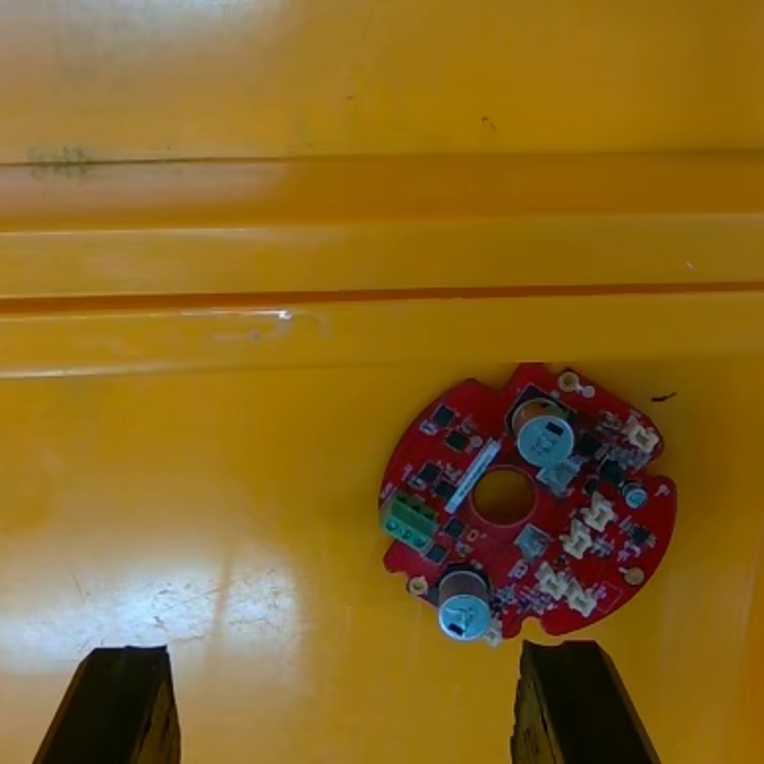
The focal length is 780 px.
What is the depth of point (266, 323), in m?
0.16
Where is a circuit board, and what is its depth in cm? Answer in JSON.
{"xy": [585, 526], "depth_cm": 24.2}
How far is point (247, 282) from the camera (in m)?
0.16
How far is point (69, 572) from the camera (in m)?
0.26
